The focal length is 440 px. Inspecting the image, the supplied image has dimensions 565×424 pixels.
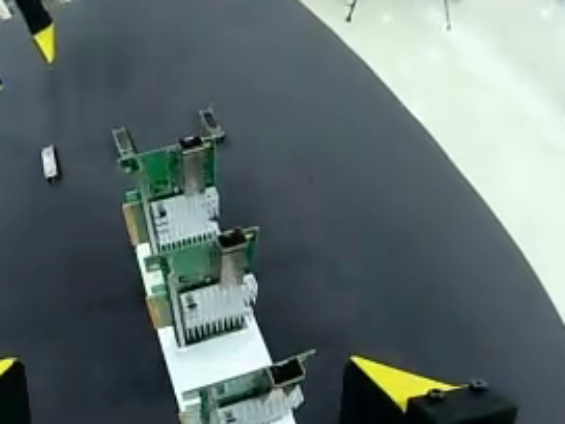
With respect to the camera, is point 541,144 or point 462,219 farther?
point 541,144

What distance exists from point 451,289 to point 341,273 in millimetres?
110

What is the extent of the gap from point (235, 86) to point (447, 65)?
190.7cm

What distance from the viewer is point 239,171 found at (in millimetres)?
456

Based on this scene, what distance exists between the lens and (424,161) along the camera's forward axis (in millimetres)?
493

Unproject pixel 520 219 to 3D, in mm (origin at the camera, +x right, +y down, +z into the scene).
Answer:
(920, 26, 1511)

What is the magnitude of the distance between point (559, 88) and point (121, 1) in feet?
8.17

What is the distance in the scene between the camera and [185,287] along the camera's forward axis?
249mm

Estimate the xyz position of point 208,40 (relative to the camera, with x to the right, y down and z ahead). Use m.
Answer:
(-0.101, -0.253, 0.606)

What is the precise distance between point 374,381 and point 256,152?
0.39m

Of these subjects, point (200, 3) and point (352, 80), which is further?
point (200, 3)

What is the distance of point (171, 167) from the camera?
10.86 inches

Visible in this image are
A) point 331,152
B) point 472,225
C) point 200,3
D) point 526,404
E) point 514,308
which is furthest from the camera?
point 200,3

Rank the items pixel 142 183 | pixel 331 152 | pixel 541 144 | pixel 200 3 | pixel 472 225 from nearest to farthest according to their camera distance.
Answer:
1. pixel 142 183
2. pixel 472 225
3. pixel 331 152
4. pixel 200 3
5. pixel 541 144

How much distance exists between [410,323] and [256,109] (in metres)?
0.30

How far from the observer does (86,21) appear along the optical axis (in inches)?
24.81

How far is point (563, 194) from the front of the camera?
1629mm

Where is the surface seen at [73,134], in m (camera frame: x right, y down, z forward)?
(-0.243, -0.094, 0.472)

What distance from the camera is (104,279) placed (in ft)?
1.20

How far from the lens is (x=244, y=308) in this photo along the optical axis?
301 mm

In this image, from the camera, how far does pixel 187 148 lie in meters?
0.27

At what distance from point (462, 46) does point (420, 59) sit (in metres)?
0.39

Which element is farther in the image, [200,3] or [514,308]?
[200,3]
